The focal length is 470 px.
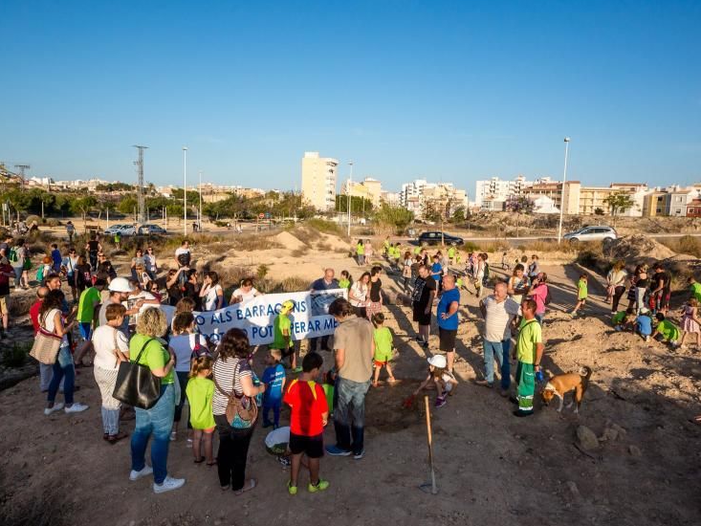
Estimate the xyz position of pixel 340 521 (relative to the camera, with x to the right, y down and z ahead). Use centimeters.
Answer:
(-9, 257, 473)

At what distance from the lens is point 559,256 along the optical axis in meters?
29.1

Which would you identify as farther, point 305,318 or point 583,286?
point 583,286

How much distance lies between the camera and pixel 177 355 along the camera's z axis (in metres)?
6.09

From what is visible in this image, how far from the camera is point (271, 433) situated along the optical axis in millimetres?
5741

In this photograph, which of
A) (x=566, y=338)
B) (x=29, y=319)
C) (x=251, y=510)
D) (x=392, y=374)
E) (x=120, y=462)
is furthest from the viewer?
(x=29, y=319)

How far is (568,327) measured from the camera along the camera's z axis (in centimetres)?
1152

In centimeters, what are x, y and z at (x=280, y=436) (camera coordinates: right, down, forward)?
(-83, 208, 572)

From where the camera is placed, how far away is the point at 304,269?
21.8 m

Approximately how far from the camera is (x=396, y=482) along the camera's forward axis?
5.39 metres

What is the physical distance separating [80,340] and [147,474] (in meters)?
5.76

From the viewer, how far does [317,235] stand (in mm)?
34502

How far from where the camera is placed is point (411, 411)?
7.38 meters

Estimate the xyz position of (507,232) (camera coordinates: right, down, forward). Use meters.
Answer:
(18.60, -3.55, 54.76)

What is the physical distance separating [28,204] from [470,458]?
71864mm

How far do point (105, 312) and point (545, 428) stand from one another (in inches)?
243

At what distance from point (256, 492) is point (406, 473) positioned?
173 cm

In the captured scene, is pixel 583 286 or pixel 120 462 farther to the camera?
pixel 583 286

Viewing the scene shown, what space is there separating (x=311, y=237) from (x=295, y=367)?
82.4 ft

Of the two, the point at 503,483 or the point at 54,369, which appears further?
the point at 54,369

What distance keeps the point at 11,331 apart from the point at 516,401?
11.7m

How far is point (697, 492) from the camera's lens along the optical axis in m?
5.22

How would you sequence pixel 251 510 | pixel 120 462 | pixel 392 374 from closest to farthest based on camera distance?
pixel 251 510 → pixel 120 462 → pixel 392 374
